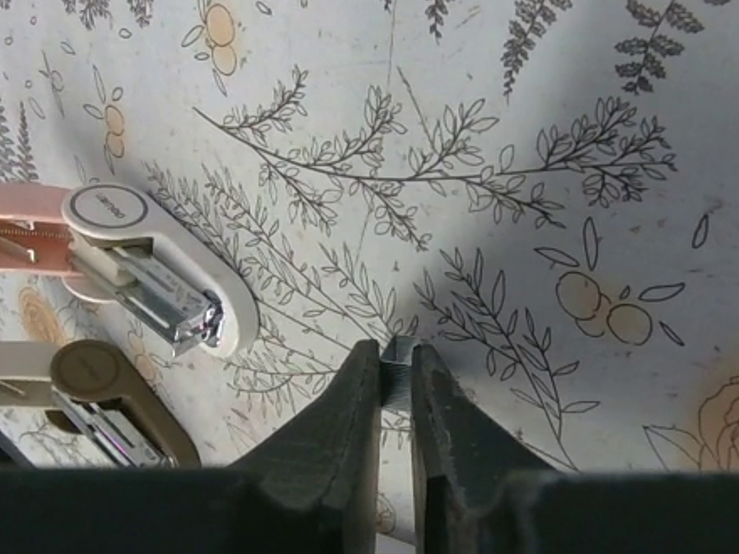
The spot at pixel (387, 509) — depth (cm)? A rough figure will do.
~18 cm

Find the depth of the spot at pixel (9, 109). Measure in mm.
~243 mm

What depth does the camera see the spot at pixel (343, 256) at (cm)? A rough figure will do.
~16 cm

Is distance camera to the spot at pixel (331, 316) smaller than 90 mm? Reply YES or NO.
NO

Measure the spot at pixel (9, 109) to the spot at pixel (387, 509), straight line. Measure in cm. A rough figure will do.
~19 cm

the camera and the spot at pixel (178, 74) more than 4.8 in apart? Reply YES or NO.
YES

